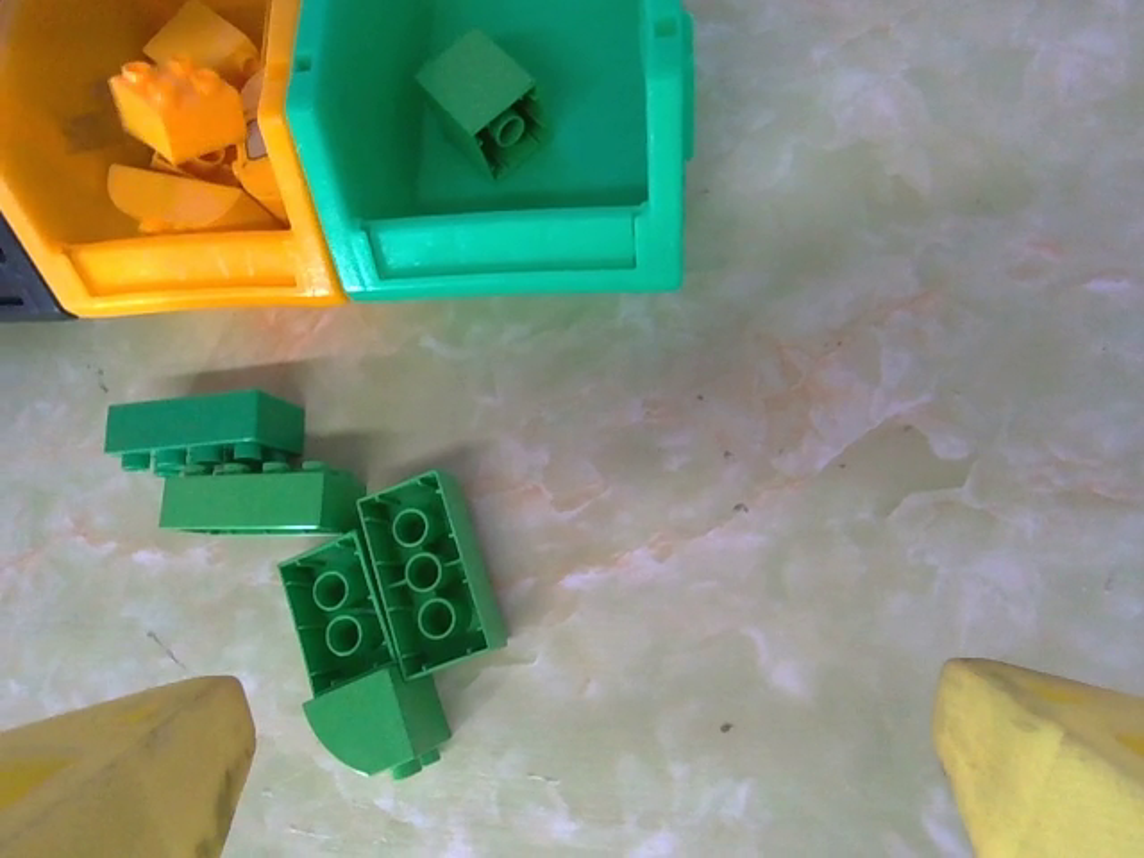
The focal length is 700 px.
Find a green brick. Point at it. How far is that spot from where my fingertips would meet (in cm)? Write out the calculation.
Where the fingertips would meet: pixel (590, 702), depth ≈ 9.3 cm
Green brick: pixel (292, 501), depth ≈ 23.8 cm
Ahead = object depth - fingertip depth = 23.8 - 9.3 = 14.5 cm
Right of the fingertips ≈ -9.9 cm
Down from the fingertips ≈ -1.2 cm
Distance = sqrt(ahead^2 + right^2 + down^2) = sqrt(14.5^2 + (-9.9)^2 + (-1.2)^2) = 17.6 cm
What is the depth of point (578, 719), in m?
0.235
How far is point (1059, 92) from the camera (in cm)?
25.1
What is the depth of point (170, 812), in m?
0.078
